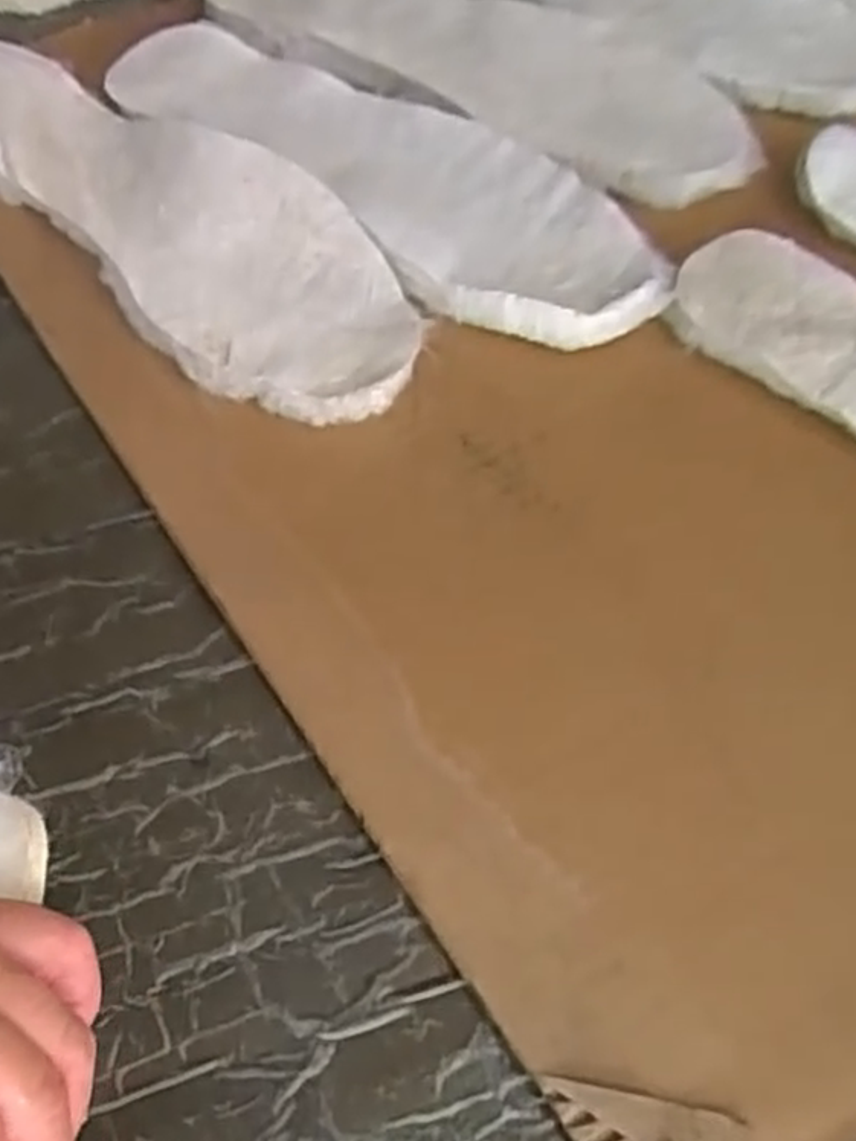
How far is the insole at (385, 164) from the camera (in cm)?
46.7
